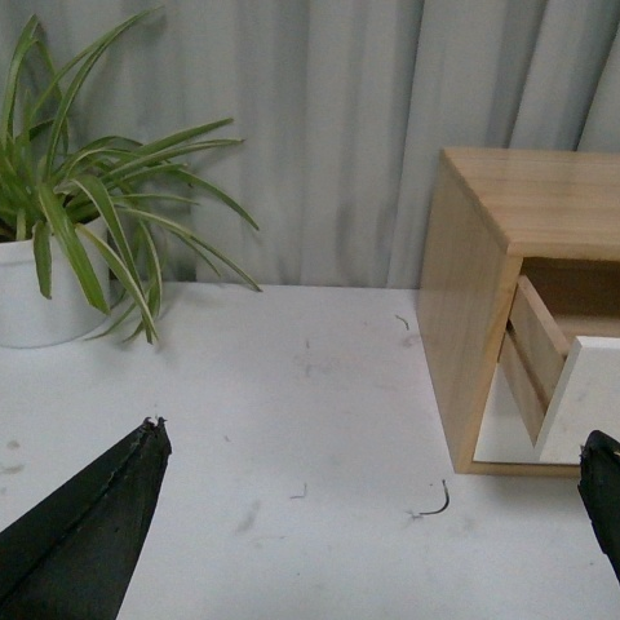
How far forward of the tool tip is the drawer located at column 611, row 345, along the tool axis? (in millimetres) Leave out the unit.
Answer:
122
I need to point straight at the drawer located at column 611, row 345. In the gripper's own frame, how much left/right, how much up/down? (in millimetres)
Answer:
right by 127, then down by 61
